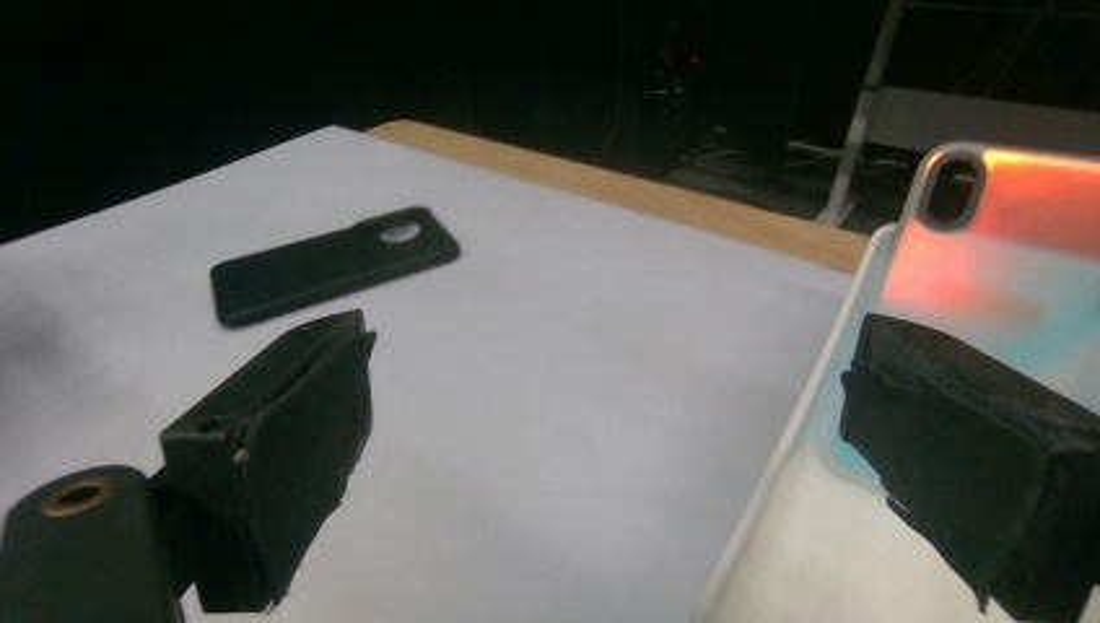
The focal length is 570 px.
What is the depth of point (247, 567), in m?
0.07
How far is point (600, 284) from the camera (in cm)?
37.9
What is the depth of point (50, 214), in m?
0.93
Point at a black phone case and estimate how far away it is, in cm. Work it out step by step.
Pixel: (284, 279)
Edge pixels: (216, 298), (445, 231)
Size in pixels = √((445 - 216)² + (298 - 231)²) = 239 px
Actual size ≈ 15.8 cm
Distance = focal length · actual size / size in pixels = 570 · 15.8 / 239 = 37.7 cm
